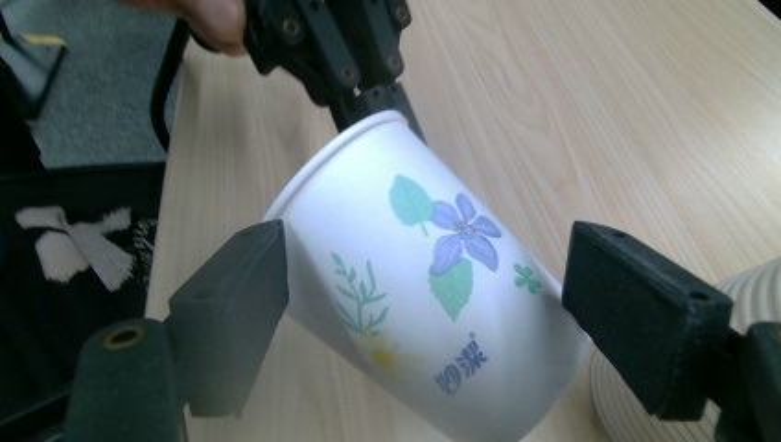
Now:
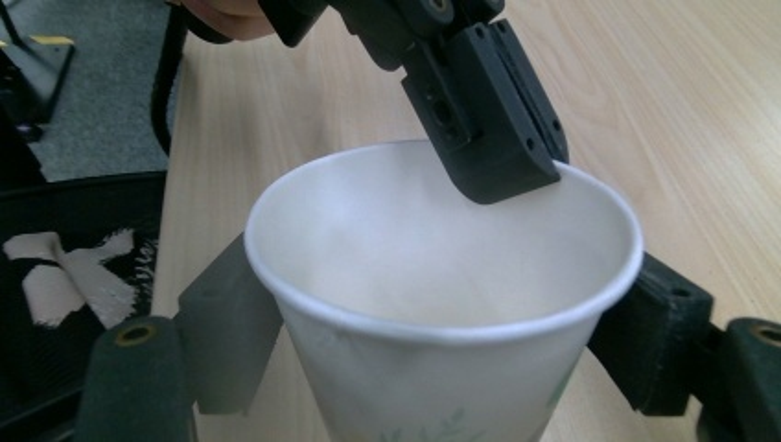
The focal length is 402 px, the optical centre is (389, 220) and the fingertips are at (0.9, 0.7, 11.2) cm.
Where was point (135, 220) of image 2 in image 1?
[131, 203]
